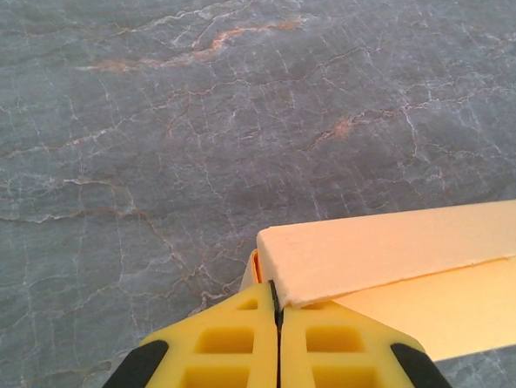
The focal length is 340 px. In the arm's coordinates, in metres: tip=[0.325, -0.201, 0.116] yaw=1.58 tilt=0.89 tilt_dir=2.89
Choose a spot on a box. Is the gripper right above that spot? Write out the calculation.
Box: at (409, 248)
Going straight down, the gripper lands at: (223, 314)
Error right in the picture ≈ 0.038 m
Error up in the picture ≈ 0.017 m
Picture right, in the arm's axes = (cos(yaw), sin(yaw)) = (cos(1.58), sin(1.58)) = (-0.009, 1.000)
Picture up, in the arm's axes = (-sin(yaw), cos(yaw)) = (-1.000, -0.009)
Move = error right × picture right + error up × picture up = 0.038 × (-0.009, 1.000) + 0.017 × (-1.000, -0.009) = (-0.017, 0.038) m
Goal = tip + move = (0.325, -0.201) + (-0.017, 0.038) = (0.308, -0.163) m
Distance to move = √((-0.017)² + 0.038²) = 0.042 m
Lined up (within 0.02 m)? 0.042 ≥ 0.02, so no
